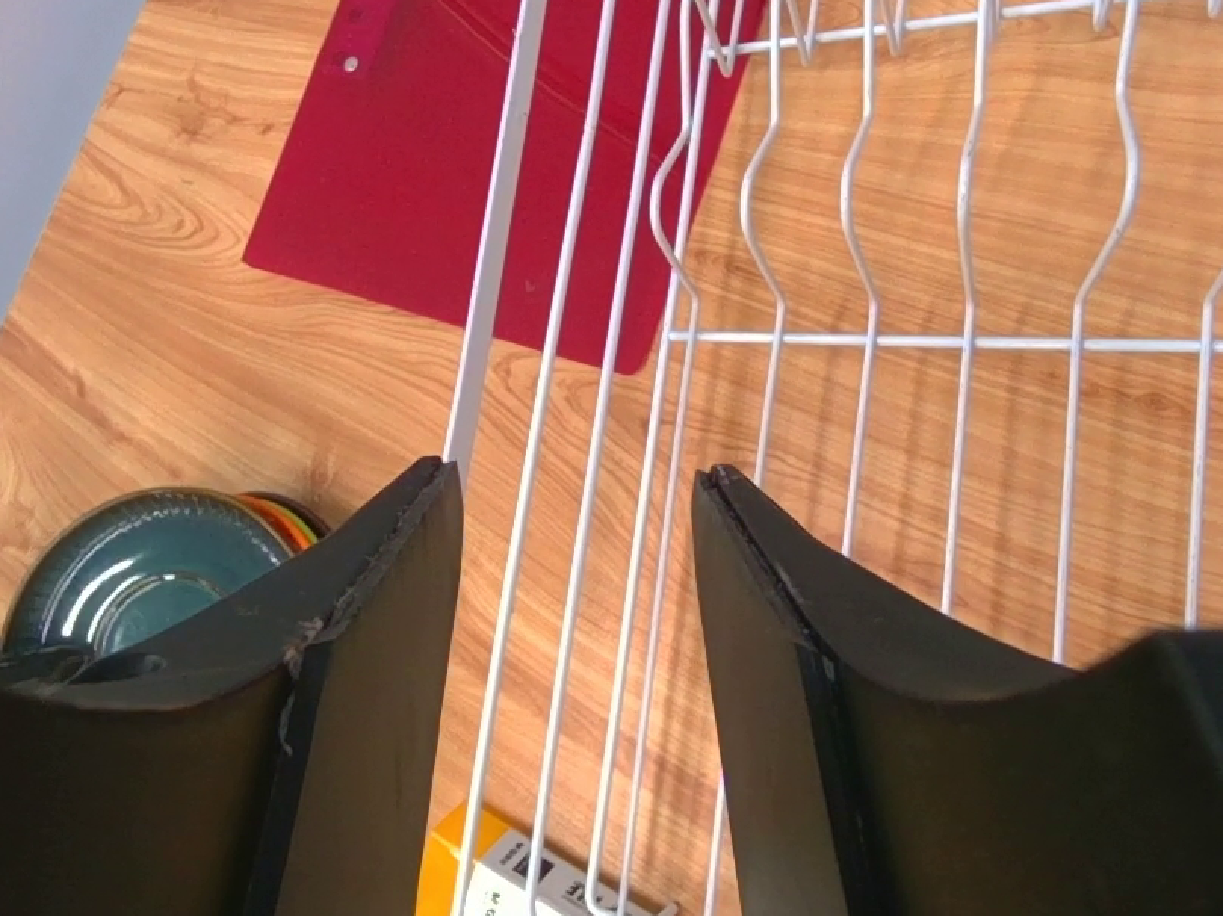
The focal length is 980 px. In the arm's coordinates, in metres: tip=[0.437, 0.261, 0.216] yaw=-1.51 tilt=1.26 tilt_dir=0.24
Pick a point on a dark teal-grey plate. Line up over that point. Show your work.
Dark teal-grey plate: pixel (173, 544)
Where the gripper would land: (882, 599)
Offset right in the image ≈ -0.278 m
Offset up in the image ≈ 0.033 m
Image right, in the arm's axes = (cos(yaw), sin(yaw)) = (cos(-1.51), sin(-1.51)) = (0.061, -0.998)
Image up, in the arm's axes = (-sin(yaw), cos(yaw)) = (0.998, 0.061)
Move = offset right × image right + offset up × image up = -0.278 × (0.061, -0.998) + 0.033 × (0.998, 0.061) = (0.016, 0.279) m
Target = tip + move = (0.437, 0.261) + (0.016, 0.279) = (0.453, 0.540) m
Distance to move = √(0.016² + 0.279²) = 0.279 m
Already lined up (within 0.02 m)? 0.279 ≥ 0.02, so no
